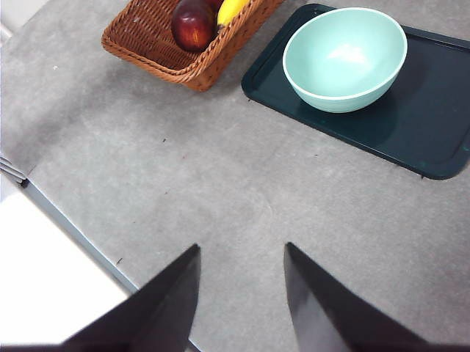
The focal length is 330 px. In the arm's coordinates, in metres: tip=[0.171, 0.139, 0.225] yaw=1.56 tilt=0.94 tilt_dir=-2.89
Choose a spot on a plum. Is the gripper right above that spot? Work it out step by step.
Plum: pixel (192, 24)
Spot straight below the gripper: (317, 319)
Gap right in the image ≈ -0.109 m
Gap up in the image ≈ 0.343 m
Image right, in the arm's axes = (cos(yaw), sin(yaw)) = (cos(1.56), sin(1.56)) = (0.011, 1.000)
Image up, in the arm's axes = (-sin(yaw), cos(yaw)) = (-1.000, 0.011)
Move = gap right × image right + gap up × image up = -0.109 × (0.011, 1.000) + 0.343 × (-1.000, 0.011) = (-0.344, -0.105) m
Goal = tip + move = (0.171, 0.139) + (-0.344, -0.105) = (-0.173, 0.034) m
Length of the move = √((-0.344)² + (-0.105)²) = 0.360 m
Lined up (within 0.02 m)? 0.360 ≥ 0.02, so no
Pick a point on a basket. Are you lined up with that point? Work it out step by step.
Basket: pixel (184, 70)
Spot straight below the gripper: (317, 319)
Gap right in the image ≈ -0.113 m
Gap up in the image ≈ 0.263 m
Image right, in the arm's axes = (cos(yaw), sin(yaw)) = (cos(1.56), sin(1.56)) = (0.011, 1.000)
Image up, in the arm's axes = (-sin(yaw), cos(yaw)) = (-1.000, 0.011)
Move = gap right × image right + gap up × image up = -0.113 × (0.011, 1.000) + 0.263 × (-1.000, 0.011) = (-0.264, -0.110) m
Goal = tip + move = (0.171, 0.139) + (-0.264, -0.110) = (-0.093, 0.029) m
Length of the move = √((-0.264)² + (-0.110)²) = 0.286 m
Lined up (within 0.02 m)? 0.286 ≥ 0.02, so no
